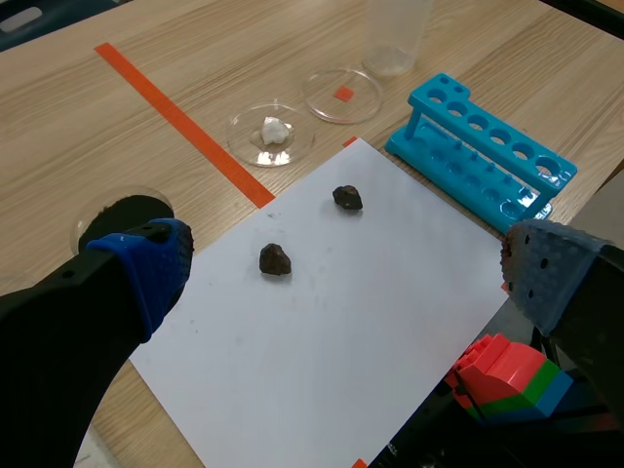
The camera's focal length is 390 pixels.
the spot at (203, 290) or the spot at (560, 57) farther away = The spot at (560, 57).
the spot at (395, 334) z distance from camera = 301 mm.
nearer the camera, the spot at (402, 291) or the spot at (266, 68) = The spot at (402, 291).
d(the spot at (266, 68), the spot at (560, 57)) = 386 mm.
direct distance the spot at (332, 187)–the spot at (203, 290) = 154 mm.
